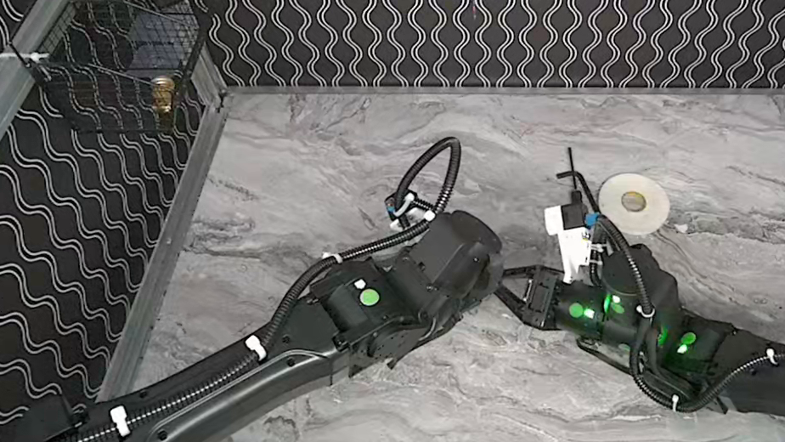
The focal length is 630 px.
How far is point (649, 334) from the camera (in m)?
0.611
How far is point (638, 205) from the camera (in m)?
1.061
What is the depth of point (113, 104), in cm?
94.9
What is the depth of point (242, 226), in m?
1.034
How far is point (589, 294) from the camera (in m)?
0.691
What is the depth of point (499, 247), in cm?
58.1
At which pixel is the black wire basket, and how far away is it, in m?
(119, 44), 0.951 m
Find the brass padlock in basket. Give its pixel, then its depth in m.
(163, 86), 0.824 m
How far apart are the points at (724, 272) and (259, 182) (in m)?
0.782
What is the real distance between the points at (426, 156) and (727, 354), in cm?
34.4
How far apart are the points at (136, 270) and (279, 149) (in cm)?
29.9
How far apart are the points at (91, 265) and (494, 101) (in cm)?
70.0
